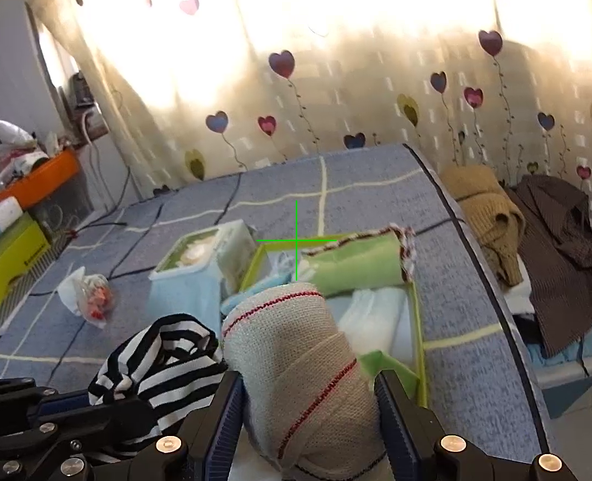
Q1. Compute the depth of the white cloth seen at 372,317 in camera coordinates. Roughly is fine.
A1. The white cloth seen at 372,317 sits about 26cm away.

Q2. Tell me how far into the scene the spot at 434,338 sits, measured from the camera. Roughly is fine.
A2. Close to 25cm.

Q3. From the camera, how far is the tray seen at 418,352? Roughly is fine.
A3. It's about 21cm away.

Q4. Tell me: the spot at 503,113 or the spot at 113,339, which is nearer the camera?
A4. The spot at 113,339, by the look of it.

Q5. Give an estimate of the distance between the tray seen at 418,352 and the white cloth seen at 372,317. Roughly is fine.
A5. About 5cm.

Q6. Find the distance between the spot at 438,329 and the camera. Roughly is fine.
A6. Close to 25cm.

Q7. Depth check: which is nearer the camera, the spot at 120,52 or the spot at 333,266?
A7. Closer: the spot at 333,266

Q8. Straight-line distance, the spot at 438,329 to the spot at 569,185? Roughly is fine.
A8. Around 74cm, point to point.

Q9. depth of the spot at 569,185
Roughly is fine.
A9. Roughly 65cm.

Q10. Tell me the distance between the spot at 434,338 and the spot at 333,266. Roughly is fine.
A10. I get 11cm.

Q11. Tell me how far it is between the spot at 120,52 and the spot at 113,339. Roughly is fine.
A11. Around 63cm.

